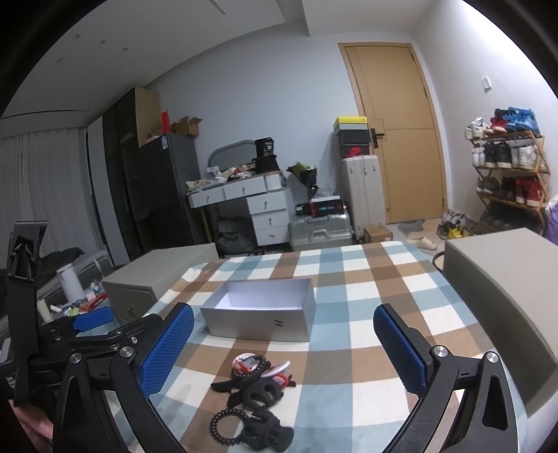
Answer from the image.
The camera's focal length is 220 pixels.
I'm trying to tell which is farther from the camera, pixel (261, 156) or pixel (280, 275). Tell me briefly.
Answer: I'd go with pixel (261, 156).
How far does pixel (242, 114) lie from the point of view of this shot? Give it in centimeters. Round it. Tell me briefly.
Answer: Approximately 203 cm.
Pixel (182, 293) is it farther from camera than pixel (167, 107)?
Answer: No
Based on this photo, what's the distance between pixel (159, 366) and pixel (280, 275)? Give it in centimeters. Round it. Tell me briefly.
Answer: Straight line: 50 cm.
